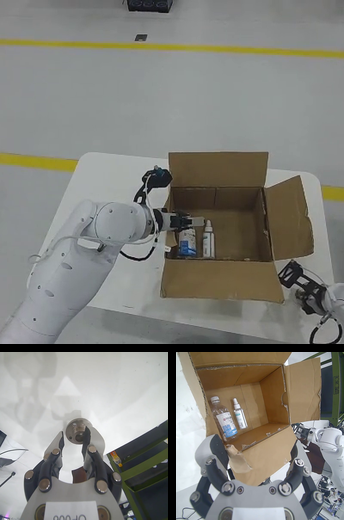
(1) Say which is more distant from the camera: the small round metal flange at <75, 428> or the spot at pixel <13, 451>. Use a full sentence.
Solution: Between the small round metal flange at <75, 428> and the spot at pixel <13, 451>, the more distant from the lens is the spot at pixel <13, 451>.
(2) Say the depth of the spot at pixel <81, 436>. Use cm. Use a full sentence.
Solution: From the lens, the spot at pixel <81, 436> is about 13.8 cm away.
(3) By what amount is the spot at pixel <10, 488> deeper than the spot at pixel <44, 511> in cm? Use a full sentence.
Solution: How much farther the spot at pixel <10, 488> is than the spot at pixel <44, 511> from the camera: 131.8 cm.
(4) How far away does the spot at pixel <144, 403> sit from the point where this was shot in cm? Use a full sentence.
Solution: In this image, the depth of the spot at pixel <144, 403> is roughly 14.2 cm.
